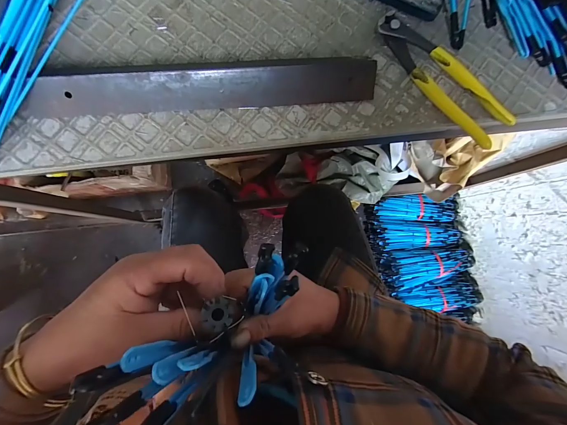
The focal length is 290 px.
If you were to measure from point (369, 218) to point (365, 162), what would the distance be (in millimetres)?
228

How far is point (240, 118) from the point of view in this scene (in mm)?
278

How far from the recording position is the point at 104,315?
18.4cm

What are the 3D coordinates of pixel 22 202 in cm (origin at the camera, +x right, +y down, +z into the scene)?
(-67.9, -2.7, 76.2)

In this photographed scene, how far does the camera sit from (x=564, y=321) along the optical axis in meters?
0.673

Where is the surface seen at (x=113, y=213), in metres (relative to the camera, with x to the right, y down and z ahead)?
(-0.518, 0.004, 0.888)

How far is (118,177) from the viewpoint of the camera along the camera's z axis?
81.0 centimetres

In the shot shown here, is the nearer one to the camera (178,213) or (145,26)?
(145,26)

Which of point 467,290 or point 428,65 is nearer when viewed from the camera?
point 428,65

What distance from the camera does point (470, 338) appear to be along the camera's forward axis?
0.906 ft

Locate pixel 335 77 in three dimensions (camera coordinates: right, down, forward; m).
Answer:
(0.050, -0.130, 0.269)

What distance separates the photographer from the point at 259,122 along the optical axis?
0.912ft

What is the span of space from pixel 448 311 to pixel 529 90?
2.699 ft

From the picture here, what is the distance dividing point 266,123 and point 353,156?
669 millimetres

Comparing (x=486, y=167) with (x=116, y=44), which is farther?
(x=486, y=167)

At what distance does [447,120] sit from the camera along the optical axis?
0.933 feet

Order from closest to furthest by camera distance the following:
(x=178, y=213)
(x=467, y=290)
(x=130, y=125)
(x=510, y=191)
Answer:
1. (x=130, y=125)
2. (x=178, y=213)
3. (x=510, y=191)
4. (x=467, y=290)

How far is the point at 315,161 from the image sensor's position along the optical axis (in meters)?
0.934

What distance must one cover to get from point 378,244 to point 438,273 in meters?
0.209

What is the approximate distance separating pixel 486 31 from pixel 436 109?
0.359 ft

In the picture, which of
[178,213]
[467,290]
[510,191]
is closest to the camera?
[178,213]

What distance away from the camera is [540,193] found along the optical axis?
70.0 cm
